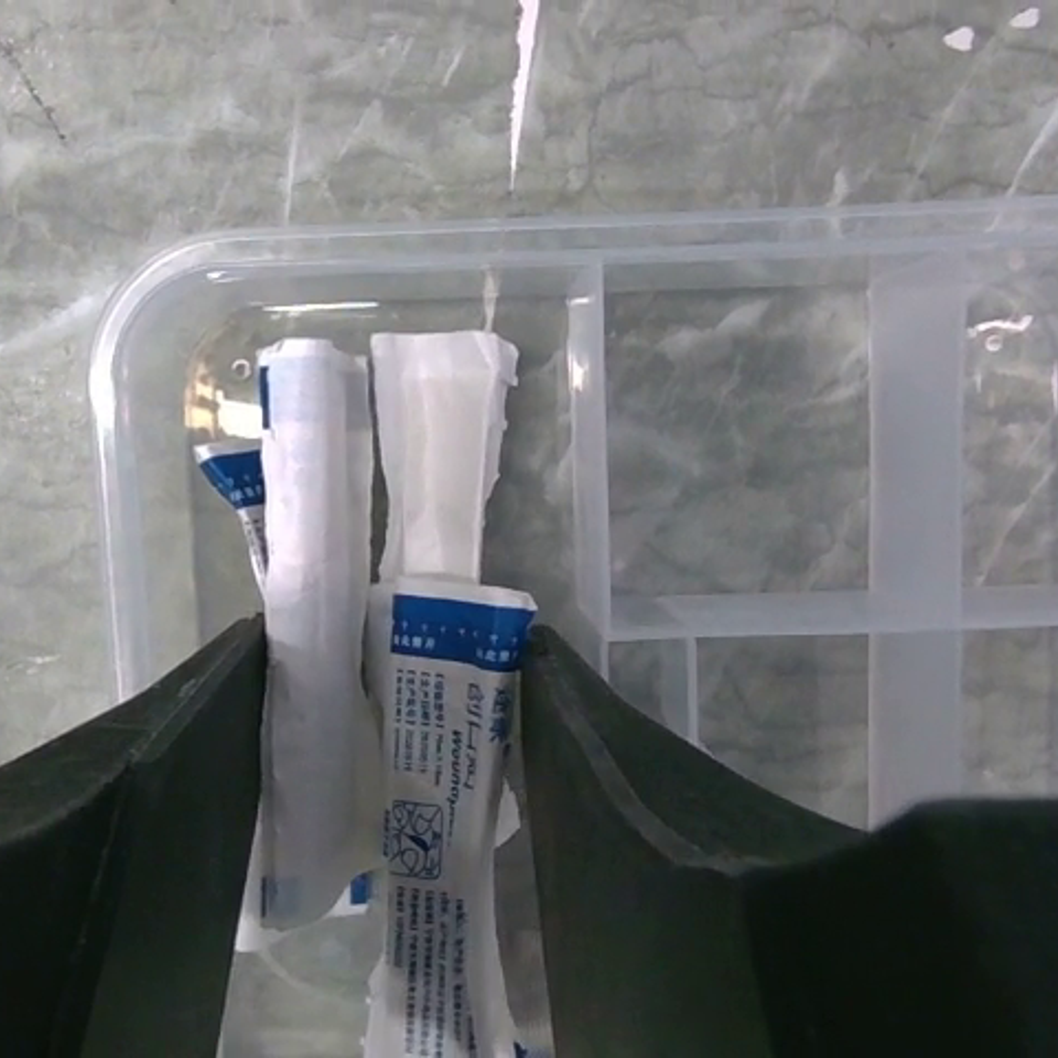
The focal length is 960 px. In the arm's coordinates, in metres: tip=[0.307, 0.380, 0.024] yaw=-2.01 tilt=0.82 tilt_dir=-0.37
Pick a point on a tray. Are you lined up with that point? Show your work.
Tray: pixel (801, 217)
Where the gripper would land if lowered straight down: (392, 644)
Gap right in the picture ≈ 0.065 m
Gap up in the picture ≈ 0.069 m
Picture right, in the arm's axes = (cos(yaw), sin(yaw)) = (cos(-2.01), sin(-2.01)) = (-0.425, -0.905)
Picture up, in the arm's axes = (-sin(yaw), cos(yaw)) = (0.905, -0.425)
Move = gap right · picture right + gap up · picture up = 0.065 · (-0.425, -0.905) + 0.069 · (0.905, -0.425) = (0.035, -0.088) m
New position = tip + move = (0.307, 0.380) + (0.035, -0.088) = (0.342, 0.292) m
Distance to move = √(0.035² + (-0.088)²) = 0.095 m
Lined up (within 0.02 m)? 0.095 ≥ 0.02, so no
